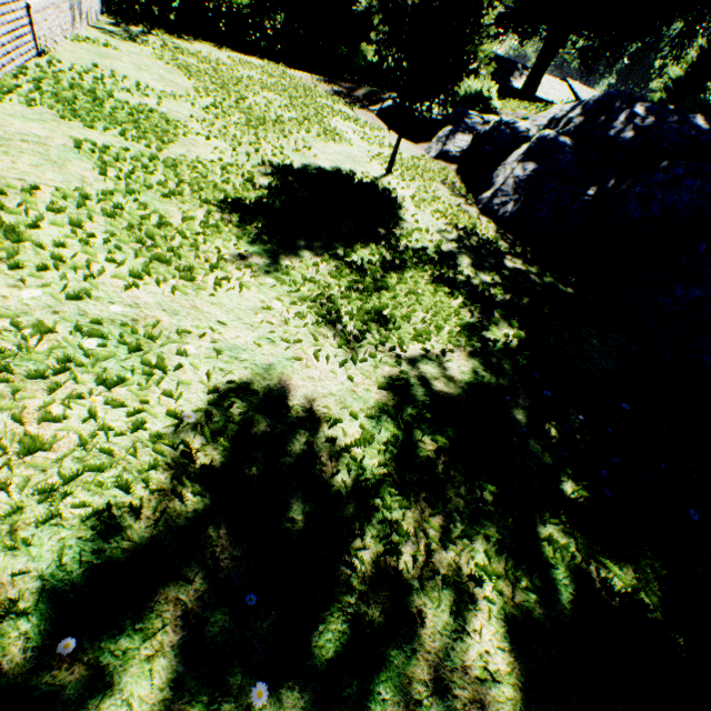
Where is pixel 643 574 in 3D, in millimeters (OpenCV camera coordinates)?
(2051, 1561, 2529)

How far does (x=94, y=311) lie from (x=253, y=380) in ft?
4.09

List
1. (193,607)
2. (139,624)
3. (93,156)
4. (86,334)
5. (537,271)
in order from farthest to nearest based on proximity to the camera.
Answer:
(537,271) → (93,156) → (86,334) → (193,607) → (139,624)

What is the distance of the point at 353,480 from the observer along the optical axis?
2498 millimetres

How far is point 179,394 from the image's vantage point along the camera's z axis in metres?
2.41

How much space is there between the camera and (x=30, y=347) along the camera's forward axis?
2.21 metres

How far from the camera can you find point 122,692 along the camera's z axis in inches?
55.8

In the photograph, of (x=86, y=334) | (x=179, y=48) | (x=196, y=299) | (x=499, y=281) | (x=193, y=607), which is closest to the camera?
(x=193, y=607)

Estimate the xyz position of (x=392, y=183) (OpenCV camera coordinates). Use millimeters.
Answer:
(845, -3896, 8070)

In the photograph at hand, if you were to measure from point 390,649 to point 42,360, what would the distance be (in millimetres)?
2566

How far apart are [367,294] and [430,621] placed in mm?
3156

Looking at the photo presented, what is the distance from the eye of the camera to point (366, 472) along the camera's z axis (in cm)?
257

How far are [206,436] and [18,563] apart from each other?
0.97 m

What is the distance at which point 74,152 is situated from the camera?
4.46 metres

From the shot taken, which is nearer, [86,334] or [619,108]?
[86,334]

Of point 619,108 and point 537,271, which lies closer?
point 537,271

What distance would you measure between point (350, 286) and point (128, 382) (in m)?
2.63

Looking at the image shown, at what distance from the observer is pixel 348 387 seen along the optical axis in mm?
3129

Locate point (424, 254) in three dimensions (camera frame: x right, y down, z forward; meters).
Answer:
(1.11, -1.61, 5.70)

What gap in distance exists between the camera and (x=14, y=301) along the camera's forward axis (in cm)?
240

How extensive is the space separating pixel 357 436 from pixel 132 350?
174 centimetres

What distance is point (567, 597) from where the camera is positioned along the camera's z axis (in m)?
2.34

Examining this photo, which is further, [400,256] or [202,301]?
[400,256]
